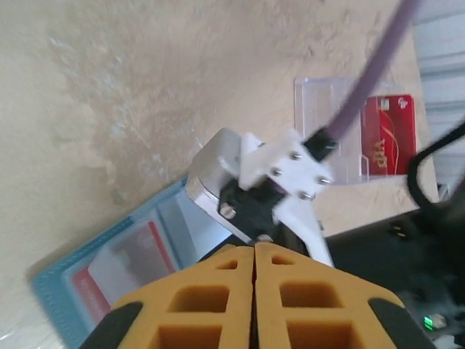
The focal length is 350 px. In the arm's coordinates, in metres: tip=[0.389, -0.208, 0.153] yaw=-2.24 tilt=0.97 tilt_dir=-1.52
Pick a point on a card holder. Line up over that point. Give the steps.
Card holder: pixel (64, 287)
Where the gripper would land: (63, 216)
Offset right in the picture ≈ 0.003 m
Offset up in the picture ≈ -0.038 m
Picture right, in the arm's axes = (cos(yaw), sin(yaw)) = (cos(-2.24), sin(-2.24)) = (-0.620, -0.784)
Picture up, in the arm's axes = (-sin(yaw), cos(yaw)) = (0.784, -0.620)
Move = offset right × picture right + offset up × picture up = 0.003 × (-0.620, -0.784) + (-0.038) × (0.784, -0.620) = (-0.032, 0.021) m
Target = tip + move = (0.389, -0.208) + (-0.032, 0.021) = (0.357, -0.187) m
Distance to move = √((-0.032)² + 0.021²) = 0.038 m
Already lined up (within 0.02 m)? 0.038 ≥ 0.02, so no
